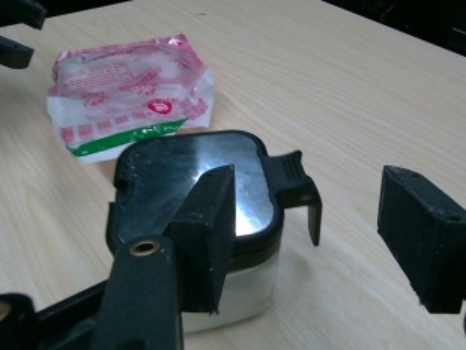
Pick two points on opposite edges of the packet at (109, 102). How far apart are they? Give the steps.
True span ≈ 13.2 cm
Opposite edges: (49, 111), (212, 87)
Span in the image = √((212 − 49)² + (111 − 87)²) = 165 px
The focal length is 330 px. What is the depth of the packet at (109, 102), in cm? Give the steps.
Distance from the camera = focal length × true span / span in the image = 330 × 13.2 / 165 = 26.4 cm
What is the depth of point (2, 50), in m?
0.246
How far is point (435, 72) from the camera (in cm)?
43.3
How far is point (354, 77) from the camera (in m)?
0.407
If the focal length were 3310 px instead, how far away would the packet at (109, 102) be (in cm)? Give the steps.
Distance from the camera = focal length × true span / span in the image = 3310 × 13.2 / 165 = 264.8 cm
